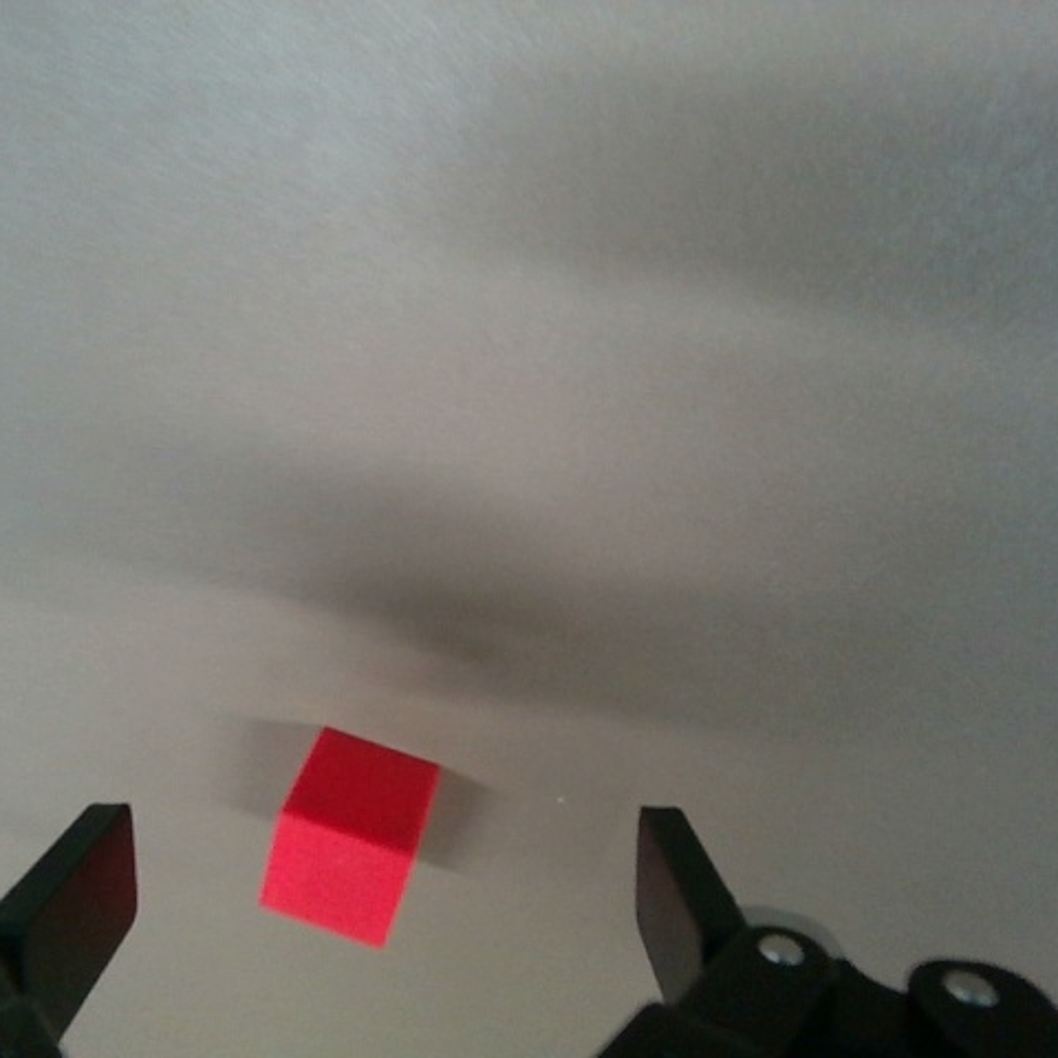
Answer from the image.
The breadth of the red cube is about 33 mm.
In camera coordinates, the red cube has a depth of 207 mm.
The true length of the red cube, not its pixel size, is 47 mm.
